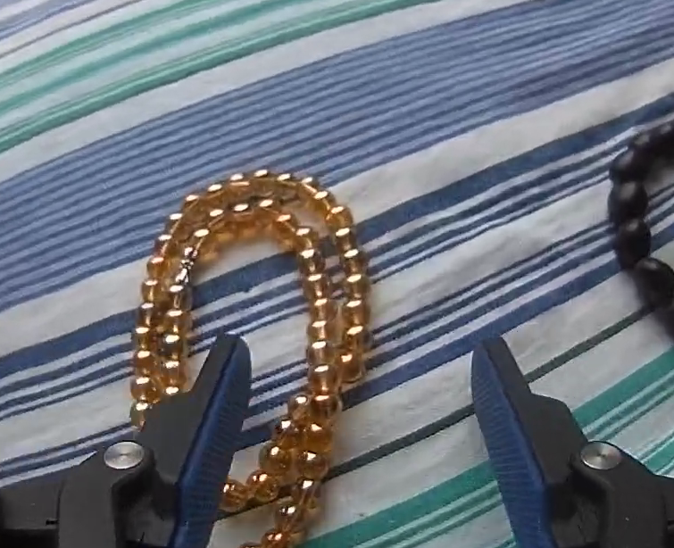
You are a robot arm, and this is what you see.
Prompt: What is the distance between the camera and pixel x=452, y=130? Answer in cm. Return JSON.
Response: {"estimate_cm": 16.1}

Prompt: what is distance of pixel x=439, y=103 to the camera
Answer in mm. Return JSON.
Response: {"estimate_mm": 166}

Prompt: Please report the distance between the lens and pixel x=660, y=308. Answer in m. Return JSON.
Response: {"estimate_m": 0.131}

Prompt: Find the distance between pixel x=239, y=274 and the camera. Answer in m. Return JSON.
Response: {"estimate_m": 0.145}

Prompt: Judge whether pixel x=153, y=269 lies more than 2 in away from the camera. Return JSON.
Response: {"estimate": true}

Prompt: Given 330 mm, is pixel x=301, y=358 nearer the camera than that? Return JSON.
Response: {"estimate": true}

